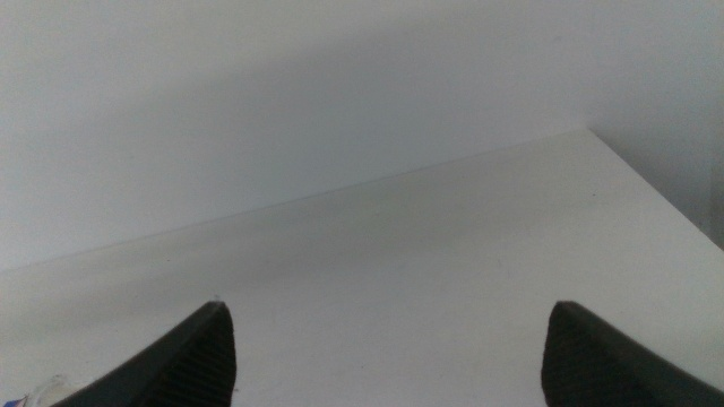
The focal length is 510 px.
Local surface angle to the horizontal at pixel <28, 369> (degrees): 0°
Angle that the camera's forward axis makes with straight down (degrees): 64°
